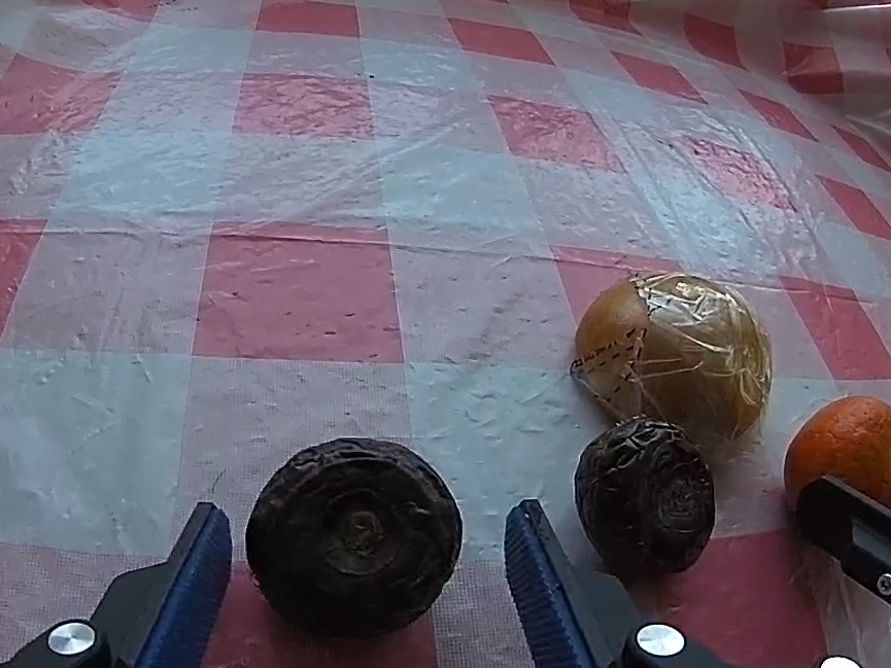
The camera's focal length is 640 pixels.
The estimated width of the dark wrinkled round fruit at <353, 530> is 4.0cm.
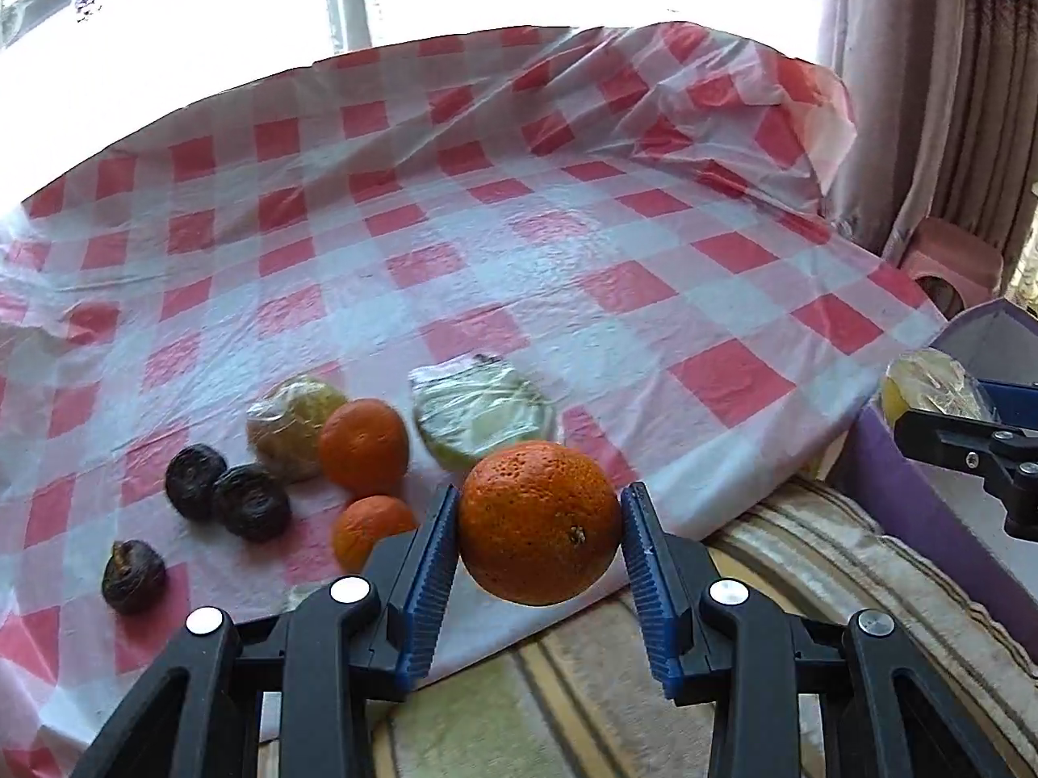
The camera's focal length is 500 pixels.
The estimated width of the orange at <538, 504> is 3.6cm.
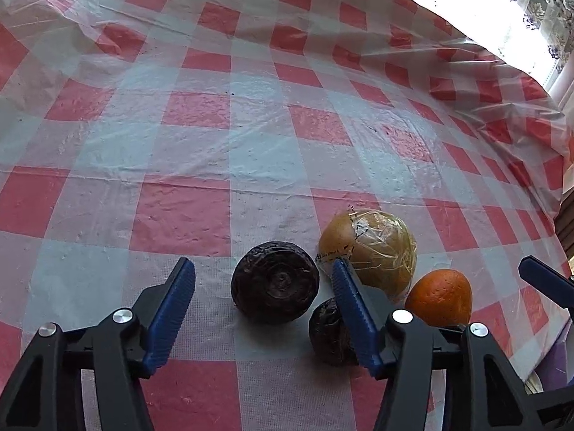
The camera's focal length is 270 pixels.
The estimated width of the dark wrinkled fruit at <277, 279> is 4.1cm.
